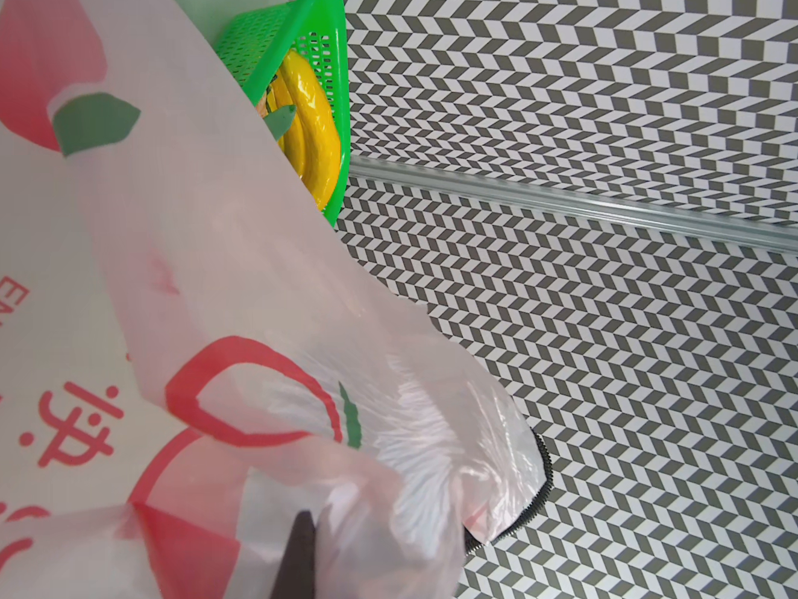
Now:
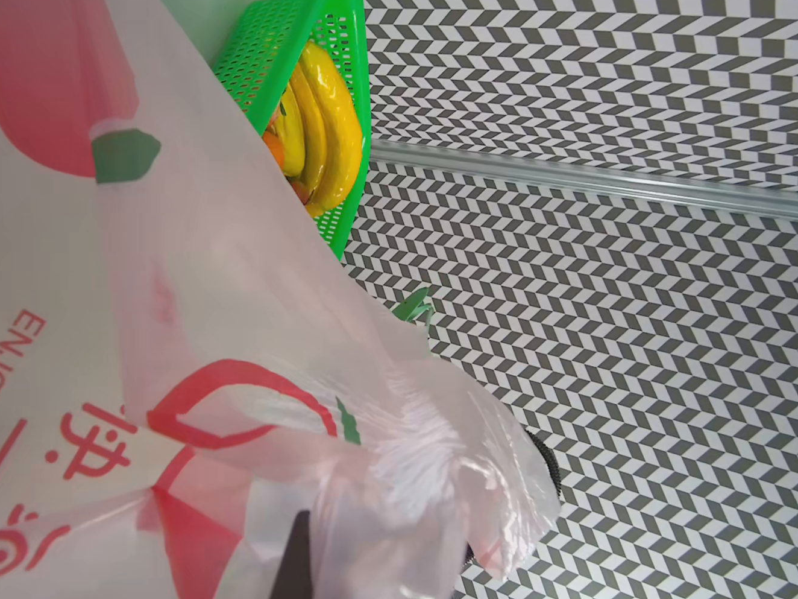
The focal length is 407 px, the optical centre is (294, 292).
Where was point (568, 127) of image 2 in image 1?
[537, 150]
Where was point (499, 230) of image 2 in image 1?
[474, 247]
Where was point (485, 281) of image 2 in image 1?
[460, 295]
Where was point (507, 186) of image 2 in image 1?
[482, 205]
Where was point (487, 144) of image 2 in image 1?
[462, 164]
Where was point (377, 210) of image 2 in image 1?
[356, 224]
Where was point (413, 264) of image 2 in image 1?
[391, 277]
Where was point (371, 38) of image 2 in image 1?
[353, 58]
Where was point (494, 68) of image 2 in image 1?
[468, 91]
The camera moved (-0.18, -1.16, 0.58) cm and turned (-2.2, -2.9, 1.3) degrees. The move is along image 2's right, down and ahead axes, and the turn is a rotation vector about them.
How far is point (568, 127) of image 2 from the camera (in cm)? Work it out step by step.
Match in image 1: (537, 150)
Lens distortion: small, but non-square pixels can throw off triangulation
Estimated depth ≈ 67.8 cm
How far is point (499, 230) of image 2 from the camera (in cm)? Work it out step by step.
Match in image 1: (474, 247)
Lens distortion: small
Without the rotation = (474, 247) rotated by (2.2, 2.9, -1.3) degrees = (499, 225)
Disparity in y = 225 - 230 = -5 px, too small to triangulate
Estimated depth ≈ 83.6 cm
